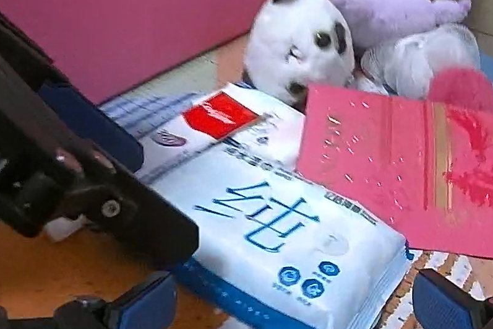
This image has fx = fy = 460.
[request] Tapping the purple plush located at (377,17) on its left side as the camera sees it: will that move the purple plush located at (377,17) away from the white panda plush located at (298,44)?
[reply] yes
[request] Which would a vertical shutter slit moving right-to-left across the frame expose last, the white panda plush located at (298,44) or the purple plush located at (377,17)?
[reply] the white panda plush
